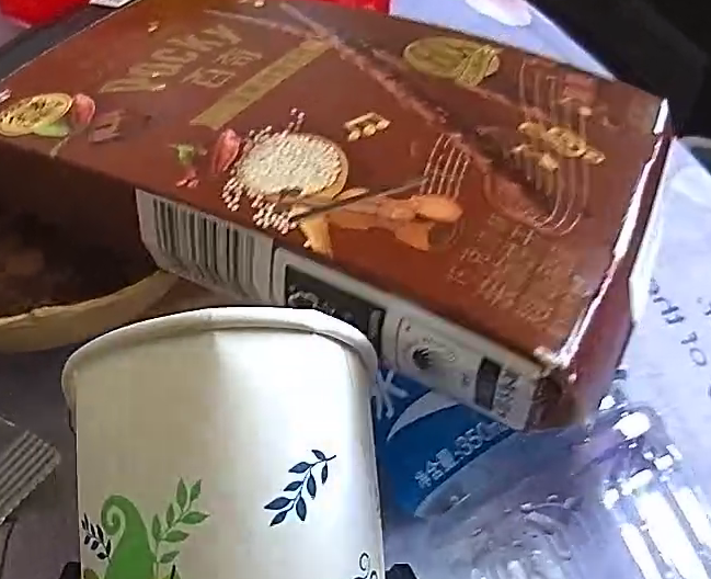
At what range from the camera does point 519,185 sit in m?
0.132

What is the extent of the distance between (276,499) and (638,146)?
0.379 feet

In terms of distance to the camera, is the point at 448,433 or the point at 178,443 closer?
the point at 178,443

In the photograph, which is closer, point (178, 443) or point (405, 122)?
point (178, 443)

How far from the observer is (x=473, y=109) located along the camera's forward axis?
0.495 feet

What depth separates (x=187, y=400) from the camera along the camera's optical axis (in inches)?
3.54

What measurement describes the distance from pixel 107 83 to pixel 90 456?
111 millimetres

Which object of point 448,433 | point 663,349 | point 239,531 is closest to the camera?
point 239,531

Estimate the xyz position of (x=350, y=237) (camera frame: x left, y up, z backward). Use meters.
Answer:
(0.001, 0.009, -0.119)

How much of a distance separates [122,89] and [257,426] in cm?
11.1

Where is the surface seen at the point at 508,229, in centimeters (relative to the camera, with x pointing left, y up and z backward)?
(-2.8, 1.2, -12.2)

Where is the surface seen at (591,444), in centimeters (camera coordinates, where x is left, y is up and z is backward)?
(-4.8, -2.9, -12.8)

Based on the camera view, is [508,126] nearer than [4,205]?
Yes

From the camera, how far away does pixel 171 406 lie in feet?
0.295

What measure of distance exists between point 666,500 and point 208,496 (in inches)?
3.71

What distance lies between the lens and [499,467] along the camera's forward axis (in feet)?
0.431

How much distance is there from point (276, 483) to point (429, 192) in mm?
65

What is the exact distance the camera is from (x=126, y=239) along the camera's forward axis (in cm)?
14.4

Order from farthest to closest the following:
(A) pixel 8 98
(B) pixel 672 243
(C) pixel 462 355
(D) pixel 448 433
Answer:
(B) pixel 672 243
(A) pixel 8 98
(D) pixel 448 433
(C) pixel 462 355

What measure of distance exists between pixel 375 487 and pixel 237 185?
63 mm

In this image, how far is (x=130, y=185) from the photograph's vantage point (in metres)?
0.132

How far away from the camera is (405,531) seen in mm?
170

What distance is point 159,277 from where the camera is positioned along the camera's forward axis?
0.149 meters
